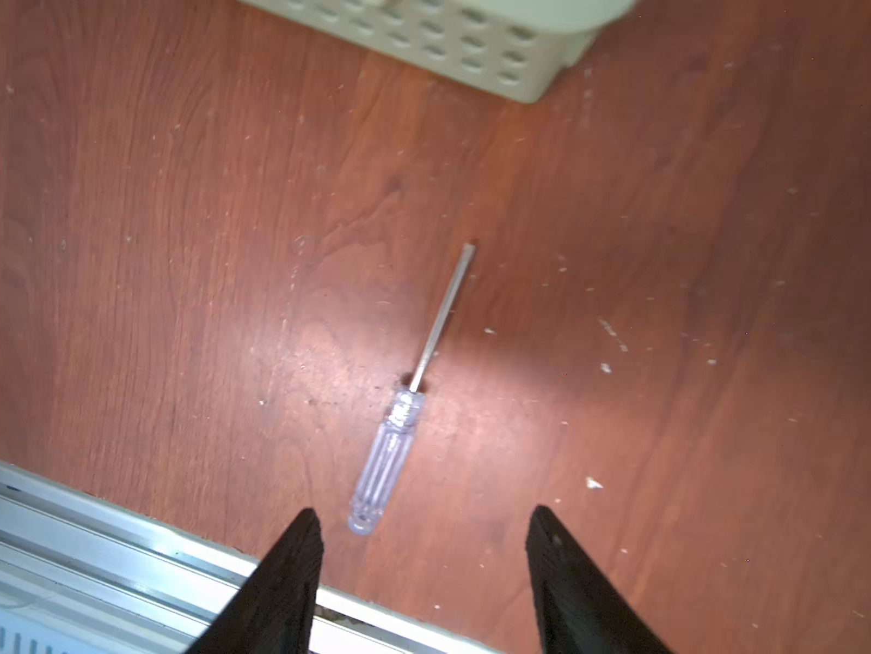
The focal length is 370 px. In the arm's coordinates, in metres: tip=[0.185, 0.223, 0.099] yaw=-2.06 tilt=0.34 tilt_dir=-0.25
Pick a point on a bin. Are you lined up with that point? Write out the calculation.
Bin: pixel (459, 50)
Spot straight below the gripper: (449, 406)
Error right in the image ≈ 0.004 m
Error up in the image ≈ 0.136 m
Image right, in the arm's axes = (cos(yaw), sin(yaw)) = (cos(-2.06), sin(-2.06)) = (-0.470, -0.883)
Image up, in the arm's axes = (-sin(yaw), cos(yaw)) = (0.883, -0.470)
Move = error right × image right + error up × image up = 0.004 × (-0.470, -0.883) + 0.136 × (0.883, -0.470) = (0.118, -0.067) m
Target = tip + move = (0.185, 0.223) + (0.118, -0.067) = (0.303, 0.156) m
Length of the move = √(0.118² + (-0.067)²) = 0.136 m
Lined up (within 0.02 m)? 0.136 ≥ 0.02, so no
